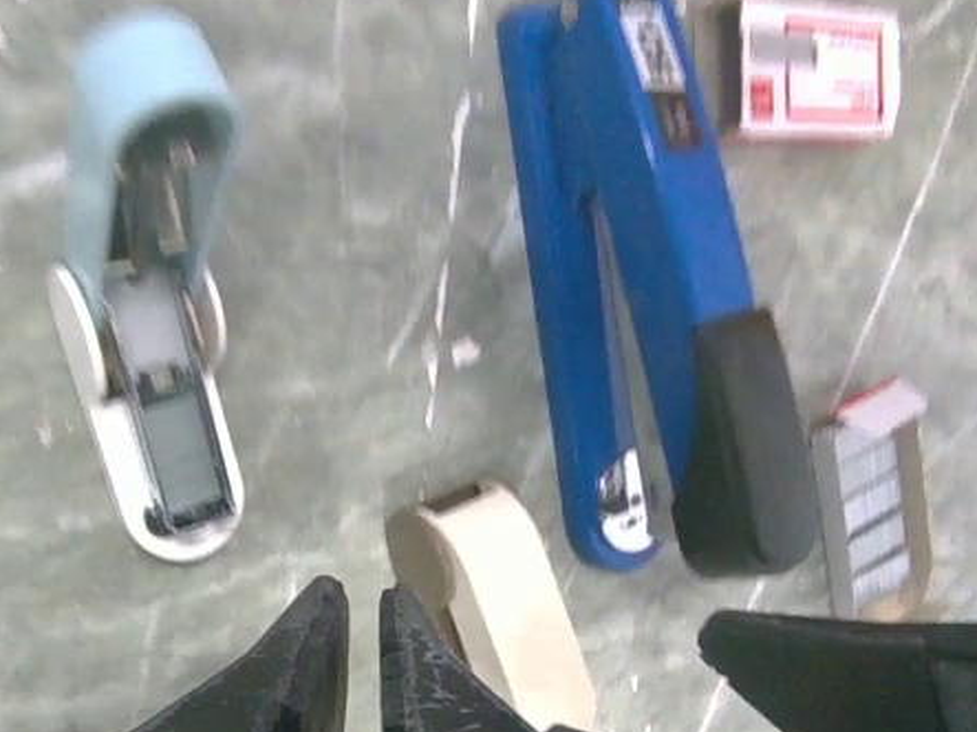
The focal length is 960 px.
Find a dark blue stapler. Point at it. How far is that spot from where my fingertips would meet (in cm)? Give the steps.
Where the fingertips would meet: at (361, 598), depth ≈ 14.9 cm
Dark blue stapler: at (627, 210), depth ≈ 22.5 cm
Forward = object depth - fingertip depth = 22.5 - 14.9 = 7.6 cm
Right of the fingertips ≈ 6.0 cm
Down from the fingertips ≈ -8.3 cm
Total distance = √(forward² + right² + down²) = √(7.6² + 6.0² + (-8.3)²) = 12.8 cm
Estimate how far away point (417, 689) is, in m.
0.098
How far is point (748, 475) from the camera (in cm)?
21.9
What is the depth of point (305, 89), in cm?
21.7
